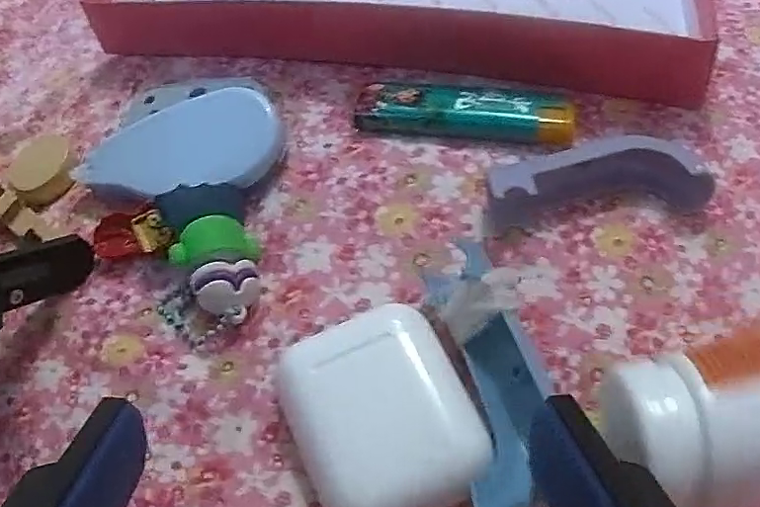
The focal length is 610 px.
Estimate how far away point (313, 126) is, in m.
0.22
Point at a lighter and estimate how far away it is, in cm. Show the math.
Pixel: (464, 114)
Opposite edges: (356, 104), (578, 121)
Span in the image = √((578 - 356)² + (121 - 104)²) = 223 px
Physical span ≈ 7.8 cm
Depth = focal length · physical span / span in the image = 610 · 7.8 / 223 = 21.3 cm
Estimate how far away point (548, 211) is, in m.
0.18
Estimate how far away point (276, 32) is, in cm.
23.7
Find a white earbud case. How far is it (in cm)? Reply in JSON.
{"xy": [384, 435], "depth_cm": 13.2}
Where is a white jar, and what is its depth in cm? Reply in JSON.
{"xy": [711, 415], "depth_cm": 9.7}
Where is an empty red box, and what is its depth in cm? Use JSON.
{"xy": [399, 35], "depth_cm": 21.8}
